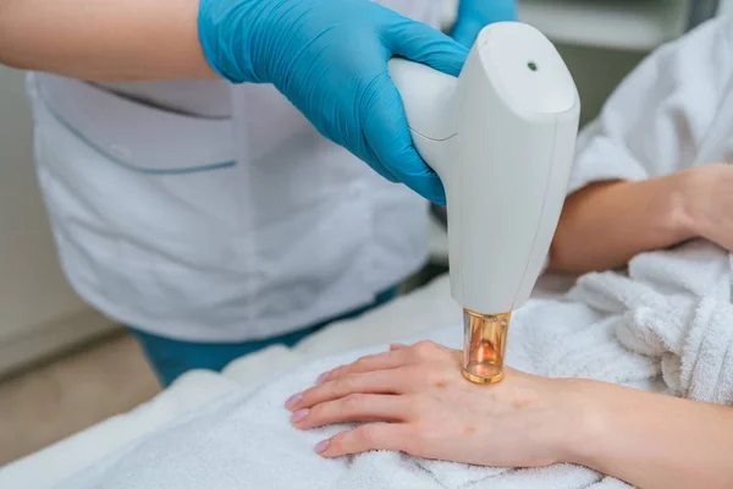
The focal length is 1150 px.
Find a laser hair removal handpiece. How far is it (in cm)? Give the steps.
Location: (496, 171)
Edges: (491, 382), (499, 25)
Span in pixels = √((499 − 491)² + (382 − 25)²) = 357 px
Actual span ≈ 19.4 cm
Depth = focal length × actual span ÷ span in pixels = 1150 × 19.4 ÷ 357 = 62.5 cm
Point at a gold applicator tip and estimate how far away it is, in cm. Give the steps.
Location: (484, 346)
Edges: (481, 383), (486, 314)
Span in pixels = √((486 − 481)² + (383 − 314)²) = 69 px
Actual span ≈ 4.3 cm
Depth = focal length × actual span ÷ span in pixels = 1150 × 4.3 ÷ 69 = 71.7 cm
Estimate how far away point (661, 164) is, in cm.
94.4
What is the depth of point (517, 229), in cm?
63.1
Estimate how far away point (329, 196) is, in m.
0.98
